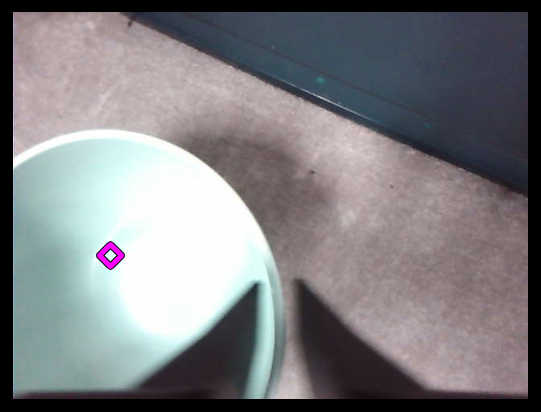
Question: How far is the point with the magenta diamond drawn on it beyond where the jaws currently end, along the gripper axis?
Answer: 41 mm.

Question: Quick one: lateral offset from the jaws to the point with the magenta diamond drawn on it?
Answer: 76 mm to the left.

